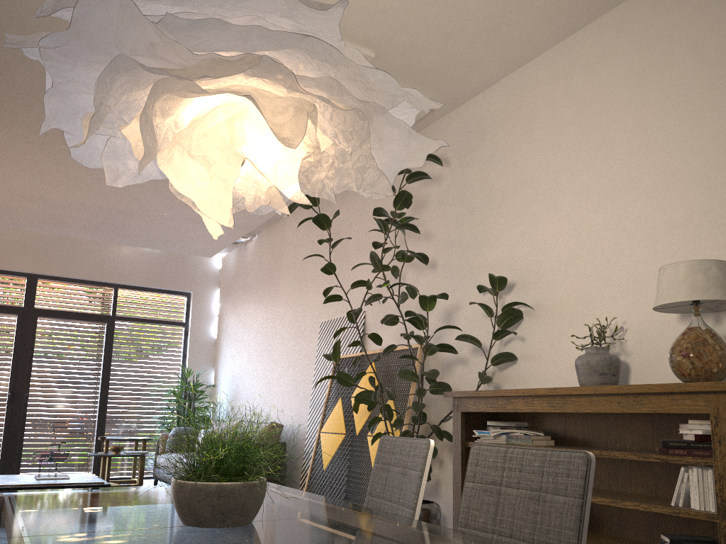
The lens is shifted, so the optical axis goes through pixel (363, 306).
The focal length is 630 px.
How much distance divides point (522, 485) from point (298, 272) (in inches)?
245

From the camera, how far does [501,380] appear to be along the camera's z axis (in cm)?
443

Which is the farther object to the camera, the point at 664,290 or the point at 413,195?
the point at 413,195

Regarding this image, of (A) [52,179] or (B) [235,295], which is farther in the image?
(B) [235,295]

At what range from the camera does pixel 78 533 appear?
54.8 inches

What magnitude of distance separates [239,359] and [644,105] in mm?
6744

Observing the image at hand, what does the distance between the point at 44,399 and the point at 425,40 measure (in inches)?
294

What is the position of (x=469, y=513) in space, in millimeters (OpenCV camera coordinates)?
(294, 570, 1729)

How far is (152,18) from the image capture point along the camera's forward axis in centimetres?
140

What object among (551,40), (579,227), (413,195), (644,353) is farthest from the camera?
(413,195)

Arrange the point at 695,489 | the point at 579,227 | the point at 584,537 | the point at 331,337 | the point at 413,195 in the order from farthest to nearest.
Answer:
the point at 331,337, the point at 413,195, the point at 579,227, the point at 695,489, the point at 584,537

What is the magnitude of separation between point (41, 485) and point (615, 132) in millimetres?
5660

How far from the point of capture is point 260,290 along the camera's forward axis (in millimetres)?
8694

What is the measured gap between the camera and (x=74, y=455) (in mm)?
9021

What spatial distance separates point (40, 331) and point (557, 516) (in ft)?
29.9

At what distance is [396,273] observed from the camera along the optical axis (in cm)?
471

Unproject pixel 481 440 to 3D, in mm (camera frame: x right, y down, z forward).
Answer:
(750, 851, 3990)

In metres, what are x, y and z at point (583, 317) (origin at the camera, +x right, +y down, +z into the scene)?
(1.36, 0.07, 3.87)

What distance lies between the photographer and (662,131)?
3538 mm

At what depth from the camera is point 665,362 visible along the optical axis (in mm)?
3370

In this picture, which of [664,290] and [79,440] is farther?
[79,440]

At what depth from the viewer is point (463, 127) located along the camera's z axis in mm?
5131

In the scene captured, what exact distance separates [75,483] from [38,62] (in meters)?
3.77
